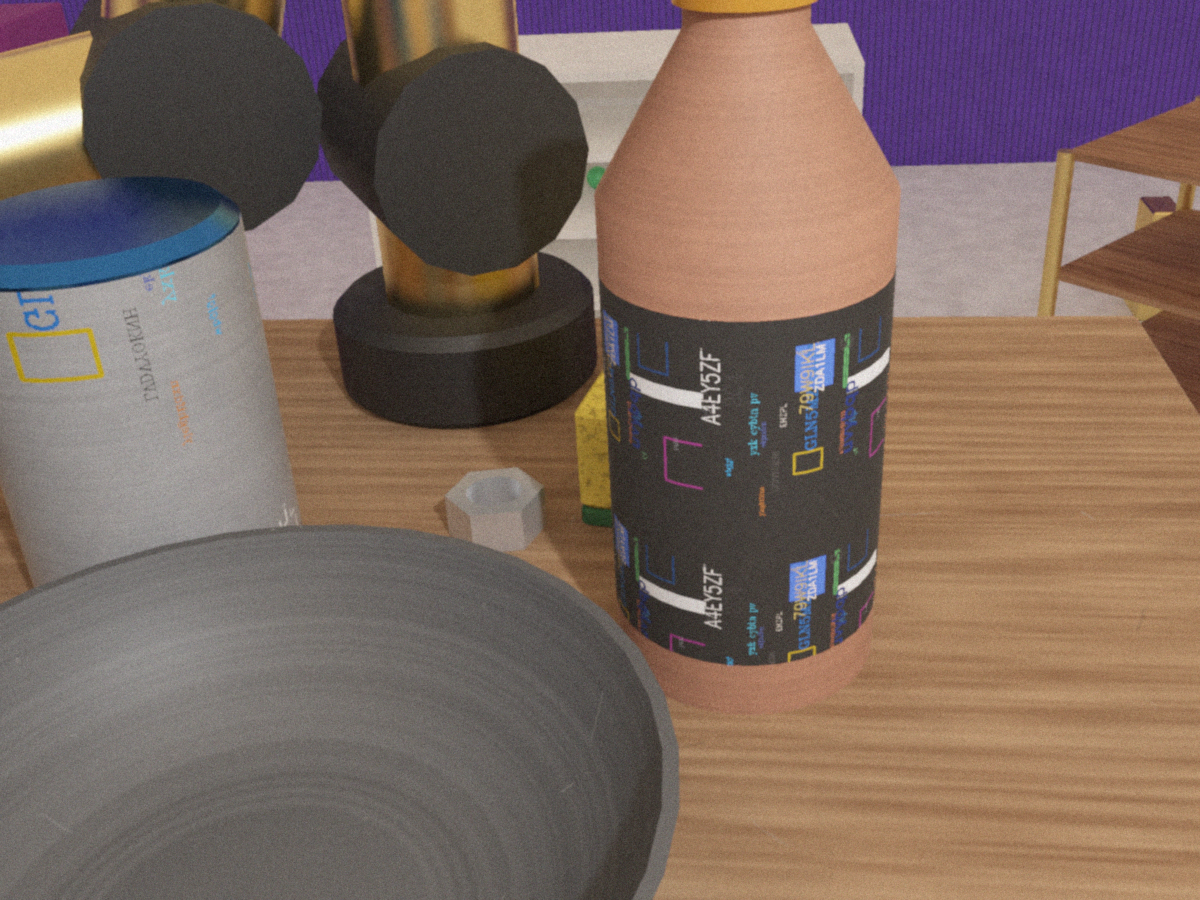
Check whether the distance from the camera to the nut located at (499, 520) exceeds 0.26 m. Yep.
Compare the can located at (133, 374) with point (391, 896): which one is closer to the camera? Point (391, 896).
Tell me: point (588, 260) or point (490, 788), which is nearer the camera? Point (490, 788).
